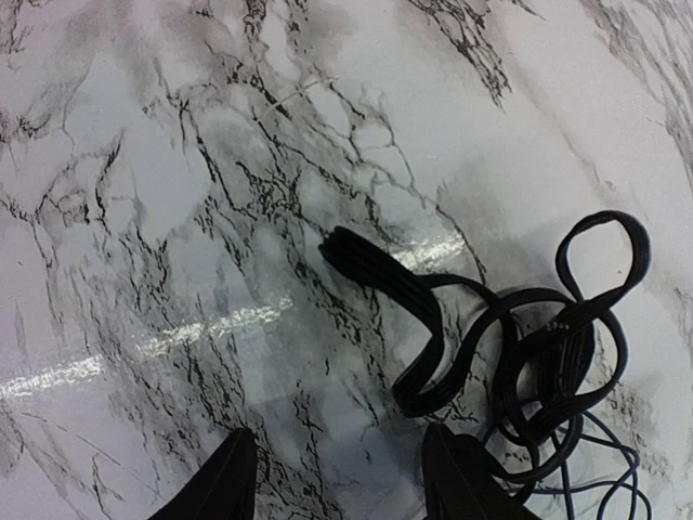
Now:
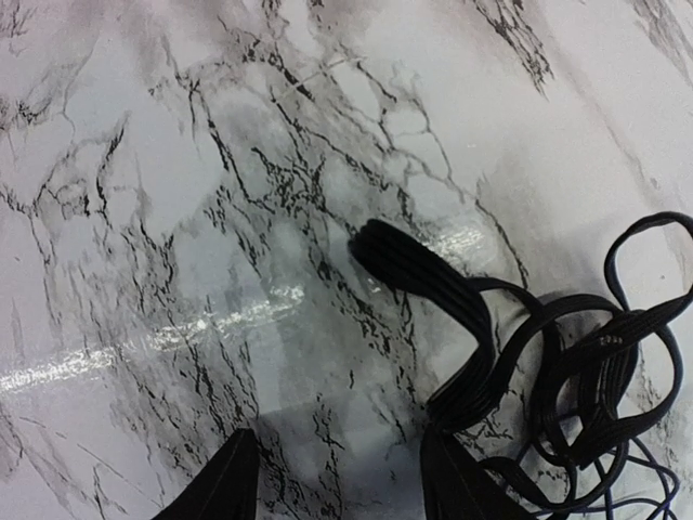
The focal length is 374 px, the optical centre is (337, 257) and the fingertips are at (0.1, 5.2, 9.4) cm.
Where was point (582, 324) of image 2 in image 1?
[540, 315]
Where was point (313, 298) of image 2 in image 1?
[291, 294]
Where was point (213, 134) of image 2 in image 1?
[202, 150]
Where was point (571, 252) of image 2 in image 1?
[526, 250]
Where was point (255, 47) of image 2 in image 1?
[238, 69]
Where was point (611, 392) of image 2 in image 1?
[567, 376]
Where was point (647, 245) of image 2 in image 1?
[601, 242]
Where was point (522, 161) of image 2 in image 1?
[479, 170]
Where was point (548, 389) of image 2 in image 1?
[507, 374]
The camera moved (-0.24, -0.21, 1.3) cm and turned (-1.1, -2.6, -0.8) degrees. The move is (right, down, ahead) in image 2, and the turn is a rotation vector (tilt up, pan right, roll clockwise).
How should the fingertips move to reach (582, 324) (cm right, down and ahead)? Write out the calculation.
Same point in image 1: (540, 315)
Lens distortion: too large to triangulate
Depth by eye ≈ 9.7 cm
Right of the camera ≈ 7.5 cm
Down from the camera ≈ 2.1 cm
Offset = (right, down, depth) - fingertips = (7.5, 2.1, 9.7) - (0.1, 5.2, 9.4) = (7.4, -3.1, 0.3) cm
Would closing now pinch that exact spot? no
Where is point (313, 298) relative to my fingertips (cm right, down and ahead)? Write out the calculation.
Same point in image 1: (291, 294)
Lens distortion: small
Corrected for the turn = (291, 294) rotated by (1.1, 2.6, 0.8) degrees = (308, 286)
Disparity in y = 286 - 298 = -12 px
Pixels from centre = 286 - 257 = 29 px
Depth = (focal length · move down - pixels from centre · move ahead) / disparity = (374 · (-0.21) - 29 · 1.3) / (-12) = (-78.54 - 37.7) / (-12) = -116.24 / (-12) = 9.7 cm
Right of the camera = (x - centre x) · depth / focal length = (313 - 337) · 9.7 / 374 = -0.6 cm
Down from the camera = (y - centre y) · depth / focal length = (298 - 257) · 9.7 / 374 = 1.1 cm
Offset = (right, down, depth) - fingertips = (-0.6, 1.1, 9.7) - (0.1, 5.2, 9.4) = (-0.7, -4.1, 0.3) cm
Would closing now pinch that exact spot? no
